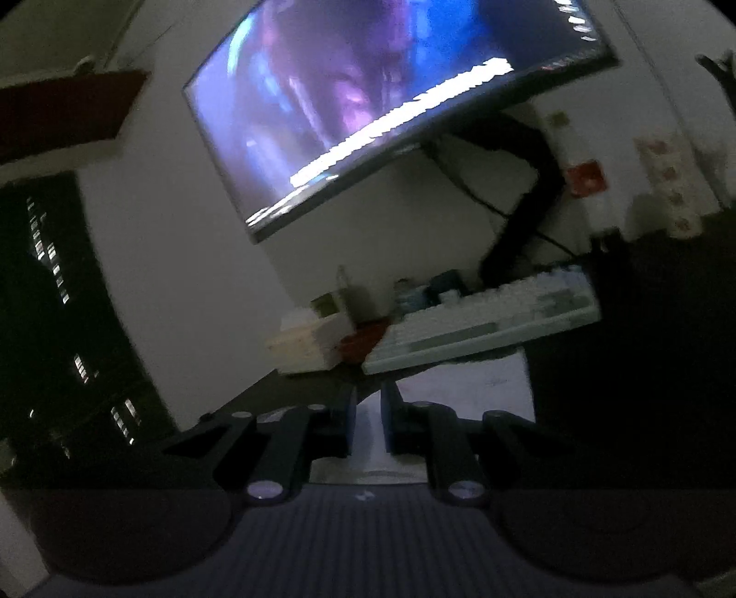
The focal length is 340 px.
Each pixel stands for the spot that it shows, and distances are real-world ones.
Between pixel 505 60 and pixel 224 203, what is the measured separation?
781 millimetres

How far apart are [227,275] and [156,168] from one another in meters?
0.462

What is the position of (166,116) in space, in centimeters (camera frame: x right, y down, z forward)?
(-63.0, -60.2, 85.7)

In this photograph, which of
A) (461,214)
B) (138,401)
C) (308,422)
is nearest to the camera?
(308,422)

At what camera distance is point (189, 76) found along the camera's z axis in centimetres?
79.1

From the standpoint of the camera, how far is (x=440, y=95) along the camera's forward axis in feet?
1.103

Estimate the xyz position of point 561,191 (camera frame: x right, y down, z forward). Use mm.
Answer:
(344, -192, 499)

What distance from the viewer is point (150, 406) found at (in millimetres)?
1086

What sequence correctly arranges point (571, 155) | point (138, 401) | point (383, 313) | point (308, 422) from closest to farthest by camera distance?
point (308, 422), point (571, 155), point (383, 313), point (138, 401)

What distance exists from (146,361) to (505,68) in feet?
4.504

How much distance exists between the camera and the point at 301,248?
83.2 cm

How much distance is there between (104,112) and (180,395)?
1.136 metres

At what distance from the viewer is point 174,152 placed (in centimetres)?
87.1

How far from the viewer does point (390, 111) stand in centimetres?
37.1

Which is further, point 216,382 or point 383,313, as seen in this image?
point 216,382

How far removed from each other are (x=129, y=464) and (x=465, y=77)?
0.421m

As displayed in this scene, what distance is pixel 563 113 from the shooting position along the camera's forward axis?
14.26 inches

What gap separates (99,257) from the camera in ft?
3.421

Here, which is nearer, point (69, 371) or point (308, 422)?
point (308, 422)

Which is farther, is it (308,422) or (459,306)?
(459,306)

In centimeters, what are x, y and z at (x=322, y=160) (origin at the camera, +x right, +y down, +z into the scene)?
(-5.4, -19.5, 44.1)

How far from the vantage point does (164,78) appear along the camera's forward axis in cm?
83.1

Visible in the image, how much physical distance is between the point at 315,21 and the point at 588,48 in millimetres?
348
